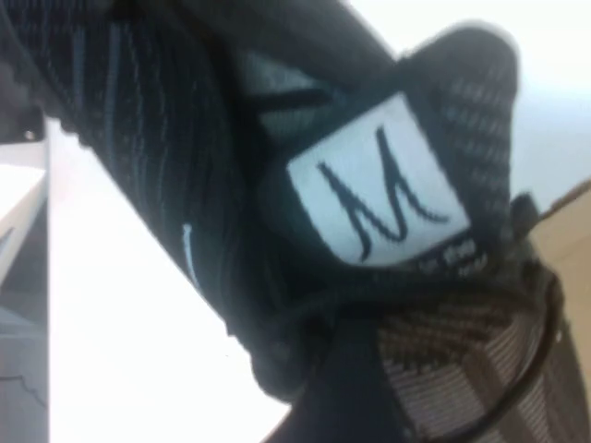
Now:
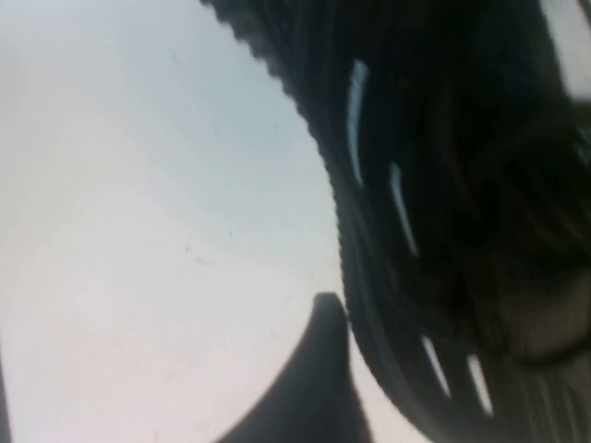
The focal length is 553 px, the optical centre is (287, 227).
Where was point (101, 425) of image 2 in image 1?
out of view
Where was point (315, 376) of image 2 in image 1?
on the gripper
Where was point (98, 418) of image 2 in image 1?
out of view
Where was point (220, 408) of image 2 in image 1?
out of view
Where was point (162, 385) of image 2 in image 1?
out of view
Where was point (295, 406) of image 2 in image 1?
on the gripper
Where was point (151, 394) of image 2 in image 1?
out of view
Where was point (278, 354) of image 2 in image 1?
out of view
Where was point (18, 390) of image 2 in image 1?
out of view
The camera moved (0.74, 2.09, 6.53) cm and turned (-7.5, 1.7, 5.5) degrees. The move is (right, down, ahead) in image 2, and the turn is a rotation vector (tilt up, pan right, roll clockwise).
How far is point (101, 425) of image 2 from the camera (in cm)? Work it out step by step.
Match in image 1: out of view, so can't triangulate
Depth by eye ≈ 35.4 cm
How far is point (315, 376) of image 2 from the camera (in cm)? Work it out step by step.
Match in image 1: it moves with the camera, so can't triangulate
Depth by eye ≈ 8.2 cm
